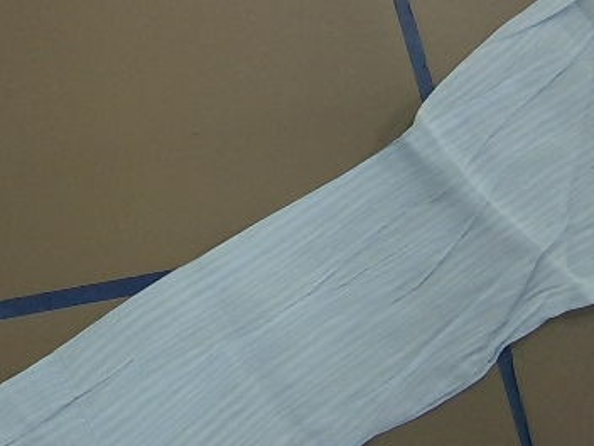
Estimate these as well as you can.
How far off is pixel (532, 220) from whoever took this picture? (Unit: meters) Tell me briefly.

It's roughly 0.469 metres from the lens.

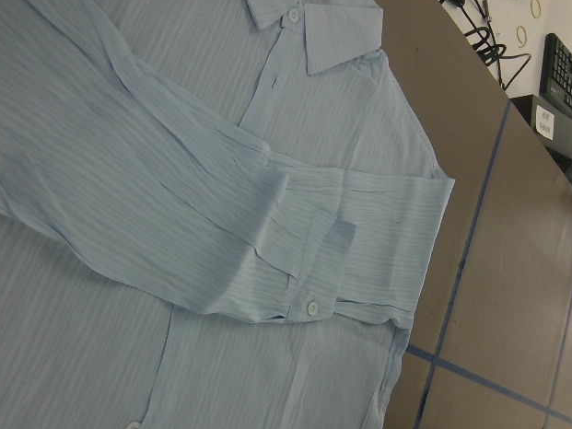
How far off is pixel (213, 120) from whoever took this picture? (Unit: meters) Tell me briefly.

It's roughly 0.343 metres from the lens.

